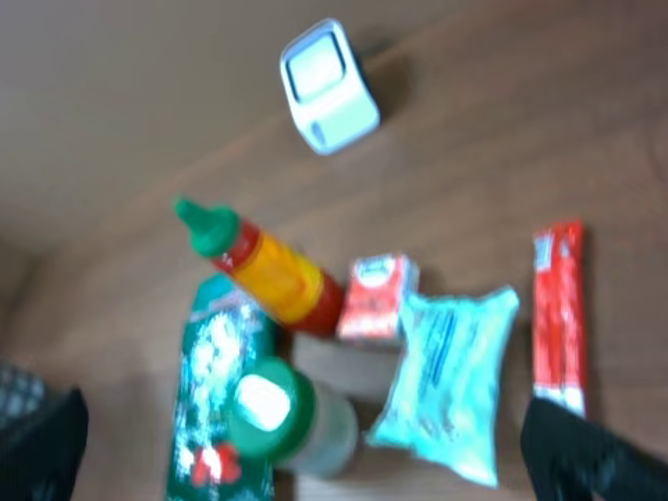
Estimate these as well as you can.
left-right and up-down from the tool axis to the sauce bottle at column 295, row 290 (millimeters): 9 left, then 108 down
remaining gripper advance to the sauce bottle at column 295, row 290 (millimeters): 241
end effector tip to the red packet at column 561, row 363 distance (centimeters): 24
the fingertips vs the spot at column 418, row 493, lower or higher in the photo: higher
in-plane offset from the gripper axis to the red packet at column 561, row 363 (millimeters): 157 right, then 107 down
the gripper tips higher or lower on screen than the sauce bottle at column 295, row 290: lower
